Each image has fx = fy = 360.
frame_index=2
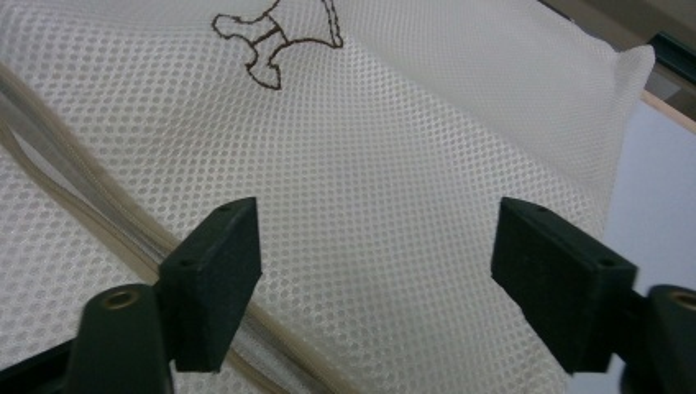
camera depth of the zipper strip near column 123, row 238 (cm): 13
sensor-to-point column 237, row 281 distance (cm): 8
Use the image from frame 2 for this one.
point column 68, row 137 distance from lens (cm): 14
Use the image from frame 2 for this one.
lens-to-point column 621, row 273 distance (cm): 7
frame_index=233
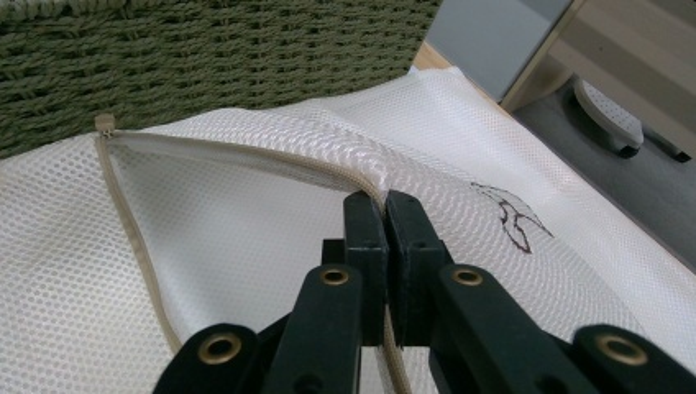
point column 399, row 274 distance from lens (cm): 8
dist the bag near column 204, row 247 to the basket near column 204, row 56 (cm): 12
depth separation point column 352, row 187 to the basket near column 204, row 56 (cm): 10
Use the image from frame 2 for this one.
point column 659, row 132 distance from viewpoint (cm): 27
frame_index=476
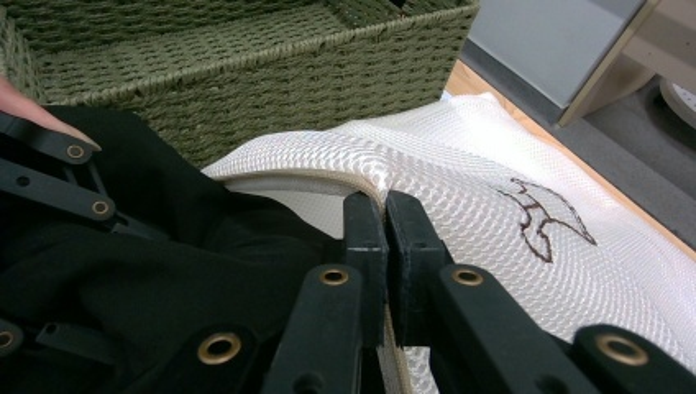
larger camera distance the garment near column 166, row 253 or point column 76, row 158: point column 76, row 158
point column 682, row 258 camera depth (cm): 31
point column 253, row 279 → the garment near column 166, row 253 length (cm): 3
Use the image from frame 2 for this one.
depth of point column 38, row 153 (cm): 14
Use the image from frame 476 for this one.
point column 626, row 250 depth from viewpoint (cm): 31
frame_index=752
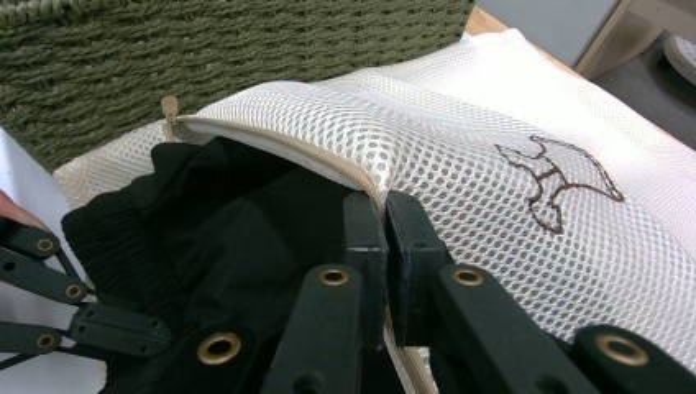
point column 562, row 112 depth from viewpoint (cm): 33
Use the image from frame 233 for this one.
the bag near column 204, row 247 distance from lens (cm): 22
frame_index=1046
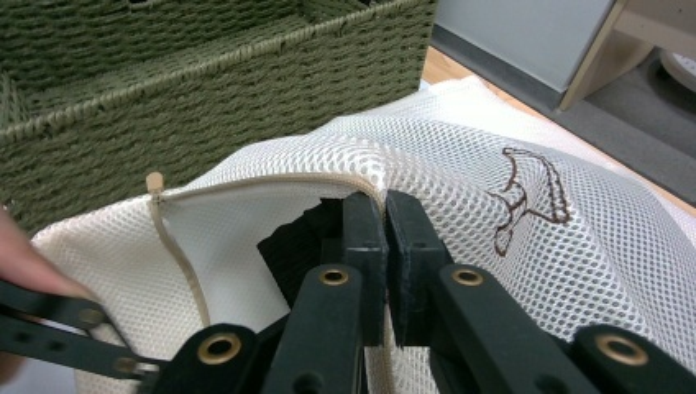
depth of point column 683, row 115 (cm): 131
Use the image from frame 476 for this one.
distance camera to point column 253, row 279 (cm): 11
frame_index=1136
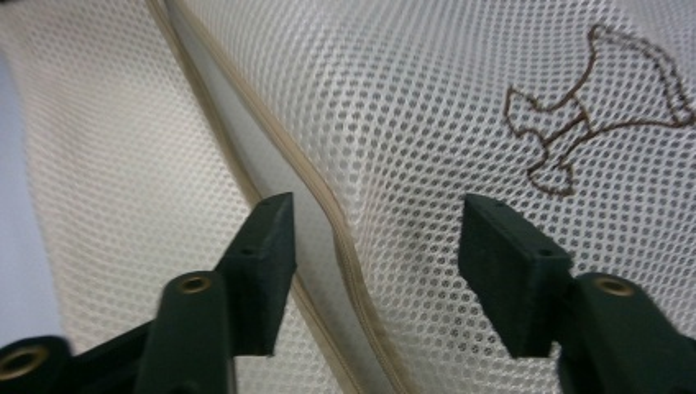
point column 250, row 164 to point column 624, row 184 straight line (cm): 15
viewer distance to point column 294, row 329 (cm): 15
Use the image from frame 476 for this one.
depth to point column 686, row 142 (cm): 137
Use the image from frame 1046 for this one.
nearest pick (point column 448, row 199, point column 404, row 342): point column 404, row 342
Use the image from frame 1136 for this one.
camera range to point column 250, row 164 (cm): 17
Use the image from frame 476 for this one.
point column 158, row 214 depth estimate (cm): 16
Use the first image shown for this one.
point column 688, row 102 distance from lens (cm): 123
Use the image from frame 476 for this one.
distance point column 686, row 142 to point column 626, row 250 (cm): 152
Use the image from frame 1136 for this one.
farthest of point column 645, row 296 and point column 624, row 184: point column 624, row 184
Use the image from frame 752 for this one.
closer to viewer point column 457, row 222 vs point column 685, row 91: point column 457, row 222
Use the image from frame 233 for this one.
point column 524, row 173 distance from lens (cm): 35
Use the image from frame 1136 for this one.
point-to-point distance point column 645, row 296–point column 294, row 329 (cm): 12
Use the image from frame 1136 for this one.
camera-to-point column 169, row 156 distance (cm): 17
